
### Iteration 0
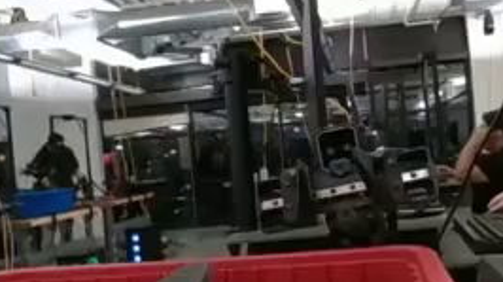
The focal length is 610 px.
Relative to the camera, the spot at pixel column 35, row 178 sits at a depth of 5.48 meters.
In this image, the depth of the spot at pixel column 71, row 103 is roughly 6.26 meters.
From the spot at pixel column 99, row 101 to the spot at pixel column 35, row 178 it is 1.24 meters.

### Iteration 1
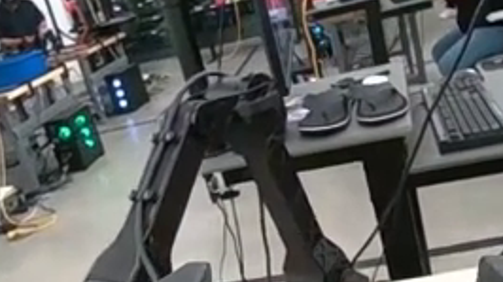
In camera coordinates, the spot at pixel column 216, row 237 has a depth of 3.38 meters.

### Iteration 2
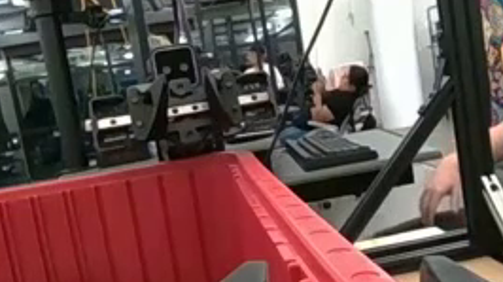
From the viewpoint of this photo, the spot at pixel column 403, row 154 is 0.78 meters away.
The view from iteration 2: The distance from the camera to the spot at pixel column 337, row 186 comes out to 1.25 meters.
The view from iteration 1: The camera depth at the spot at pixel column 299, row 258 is 0.75 meters.
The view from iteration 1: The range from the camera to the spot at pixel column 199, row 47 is 1.36 meters.
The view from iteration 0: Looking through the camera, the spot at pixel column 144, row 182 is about 6.20 meters away.
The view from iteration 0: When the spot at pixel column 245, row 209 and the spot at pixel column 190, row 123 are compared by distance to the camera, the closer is the spot at pixel column 245, row 209.
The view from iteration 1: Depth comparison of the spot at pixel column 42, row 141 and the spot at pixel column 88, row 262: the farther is the spot at pixel column 42, row 141.
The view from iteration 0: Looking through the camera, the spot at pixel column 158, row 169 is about 6.25 meters away.
